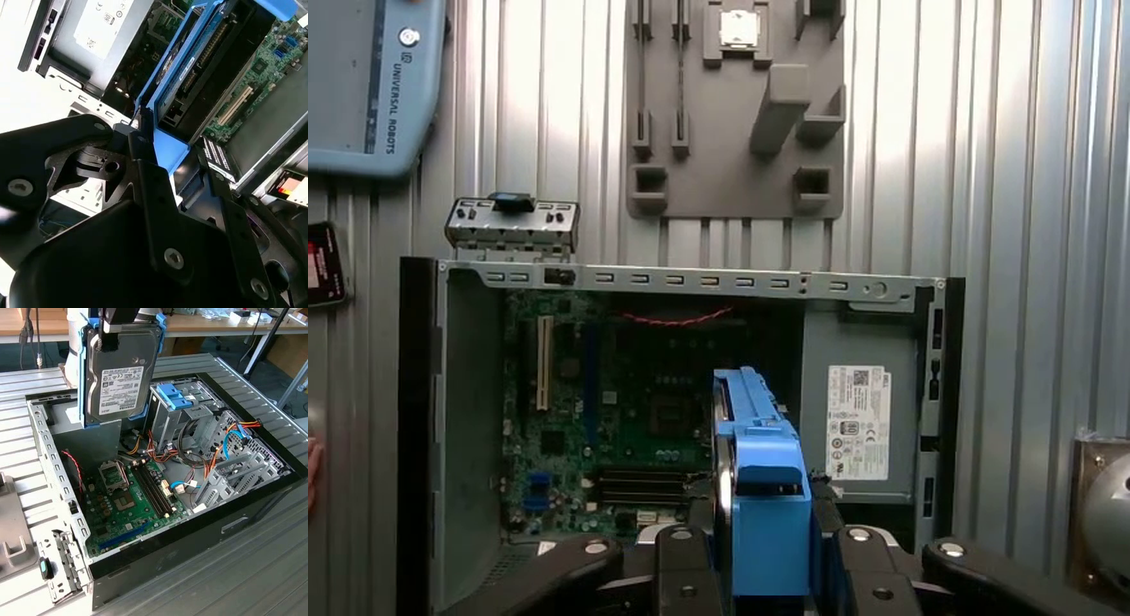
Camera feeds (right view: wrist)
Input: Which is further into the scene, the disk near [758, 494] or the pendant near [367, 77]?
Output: the pendant
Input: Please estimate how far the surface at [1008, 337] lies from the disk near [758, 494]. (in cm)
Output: 45.9 centimetres
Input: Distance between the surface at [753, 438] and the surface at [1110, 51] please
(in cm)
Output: 59.6 centimetres
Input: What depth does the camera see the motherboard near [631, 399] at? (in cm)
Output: 47.5 centimetres
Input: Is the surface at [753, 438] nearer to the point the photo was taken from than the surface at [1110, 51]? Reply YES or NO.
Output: YES
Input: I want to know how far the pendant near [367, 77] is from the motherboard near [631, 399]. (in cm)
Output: 37.2 centimetres
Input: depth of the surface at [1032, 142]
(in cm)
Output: 49.8 centimetres
